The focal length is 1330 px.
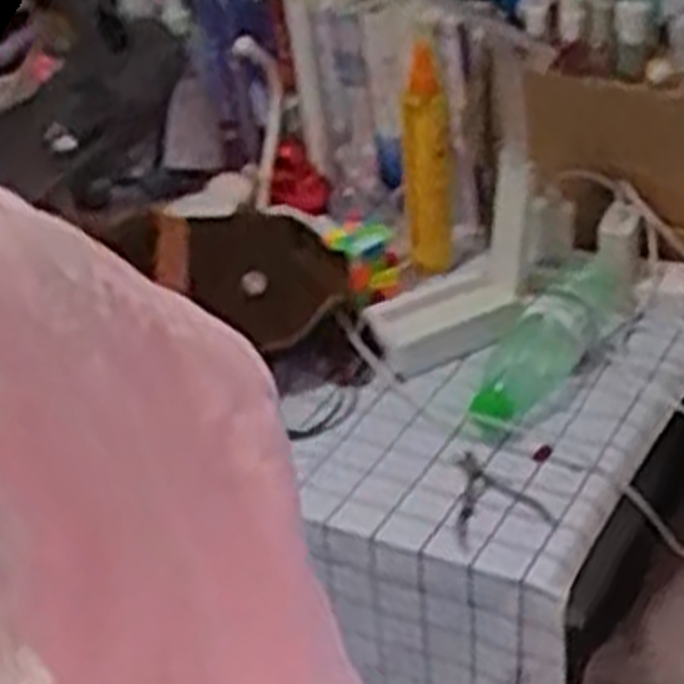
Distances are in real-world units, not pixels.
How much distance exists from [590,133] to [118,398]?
1.041 metres

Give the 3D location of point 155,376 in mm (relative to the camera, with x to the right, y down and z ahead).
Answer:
(-37, 7, 268)

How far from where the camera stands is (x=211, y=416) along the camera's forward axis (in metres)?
0.278

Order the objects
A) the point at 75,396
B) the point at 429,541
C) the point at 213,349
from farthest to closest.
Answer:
the point at 429,541 > the point at 213,349 > the point at 75,396

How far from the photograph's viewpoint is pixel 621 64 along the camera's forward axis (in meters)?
1.165

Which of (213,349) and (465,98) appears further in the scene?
(465,98)

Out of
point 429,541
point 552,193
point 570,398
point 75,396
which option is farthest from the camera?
point 552,193

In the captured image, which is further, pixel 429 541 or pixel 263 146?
pixel 263 146

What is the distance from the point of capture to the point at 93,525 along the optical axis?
9.68 inches

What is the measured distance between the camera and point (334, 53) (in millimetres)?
1252

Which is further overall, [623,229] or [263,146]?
[263,146]

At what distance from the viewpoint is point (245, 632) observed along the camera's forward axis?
271 mm

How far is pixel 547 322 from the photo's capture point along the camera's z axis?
1.080m

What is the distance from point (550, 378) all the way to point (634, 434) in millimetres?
96

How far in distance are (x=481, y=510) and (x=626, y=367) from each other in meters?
0.212

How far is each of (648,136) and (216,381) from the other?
3.162ft

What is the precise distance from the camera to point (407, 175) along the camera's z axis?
1235 millimetres

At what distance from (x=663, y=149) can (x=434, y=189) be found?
207 millimetres

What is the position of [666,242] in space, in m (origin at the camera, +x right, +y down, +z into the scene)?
(0.279, -0.086, 1.132)

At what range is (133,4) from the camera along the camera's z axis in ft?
4.717

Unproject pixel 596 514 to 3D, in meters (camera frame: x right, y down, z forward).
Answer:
(0.181, 0.123, 0.935)

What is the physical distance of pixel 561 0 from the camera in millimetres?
1164

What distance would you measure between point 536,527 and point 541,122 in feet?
1.587
